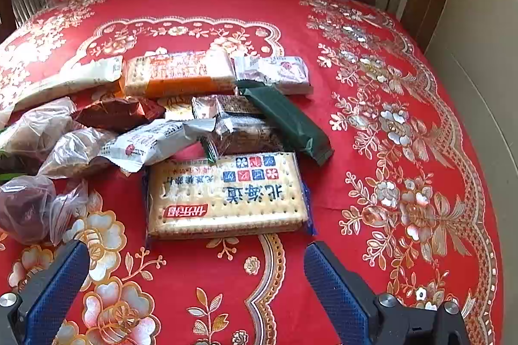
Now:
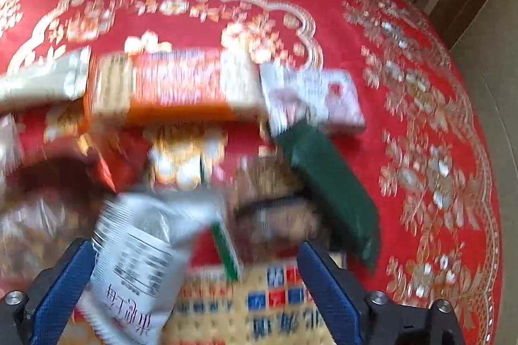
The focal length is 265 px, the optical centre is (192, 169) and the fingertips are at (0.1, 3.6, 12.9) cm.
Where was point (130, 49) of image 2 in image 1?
[149, 55]
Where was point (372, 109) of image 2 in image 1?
[323, 79]
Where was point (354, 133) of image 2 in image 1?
[306, 93]
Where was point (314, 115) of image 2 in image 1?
[269, 79]
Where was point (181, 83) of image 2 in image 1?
[181, 68]
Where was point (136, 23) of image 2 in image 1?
[152, 42]
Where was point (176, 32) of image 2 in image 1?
[179, 45]
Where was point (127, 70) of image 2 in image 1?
[147, 63]
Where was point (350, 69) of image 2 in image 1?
[304, 56]
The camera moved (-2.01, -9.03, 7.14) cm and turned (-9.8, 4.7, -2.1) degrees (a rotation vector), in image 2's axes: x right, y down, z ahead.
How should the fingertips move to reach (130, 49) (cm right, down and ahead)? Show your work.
Same point in image 1: (149, 55)
Lens distortion: large, but it mostly cancels out here
Without the rotation = (149, 55) rotated by (9.8, -4.7, 2.1) degrees = (127, -8)
Disparity in y = -8 - 49 = -57 px
Pixels from centre = -8 - 169 = -177 px
Depth = (focal length × move down - pixels from centre × move ahead) / disparity = (265 × (-9.03) - (-177) × 7.14) / (-57) = (-2392.95 - (-1263.78)) / (-57) = -1129.17 / (-57) = 19.8 cm
Right of the camera ≈ -5.1 cm
Down from the camera ≈ -9.8 cm
Offset = (right, down, depth) - fingertips = (-5.1, -9.8, 19.8) - (0.1, 3.6, 12.9) = (-5.2, -13.4, 6.9) cm
Would the fingertips close on that exact spot? no
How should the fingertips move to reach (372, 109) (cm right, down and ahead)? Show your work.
Same point in image 1: (323, 79)
Lens distortion: large, but it mostly cancels out here
Without the rotation = (323, 79) rotated by (9.8, -4.7, 2.1) degrees = (310, 34)
Disparity in y = 34 - 109 = -75 px
Pixels from centre = 34 - 169 = -135 px
Depth = (focal length × move down - pixels from centre × move ahead) / disparity = (265 × (-9.03) - (-135) × 7.14) / (-75) = (-2392.95 - (-963.9)) / (-75) = -1429.05 / (-75) = 19.1 cm
Right of the camera ≈ 15.9 cm
Down from the camera ≈ -5.3 cm
Offset = (right, down, depth) - fingertips = (15.9, -5.3, 19.1) - (0.1, 3.6, 12.9) = (15.8, -8.9, 6.2) cm
Would the fingertips close on that exact spot? no
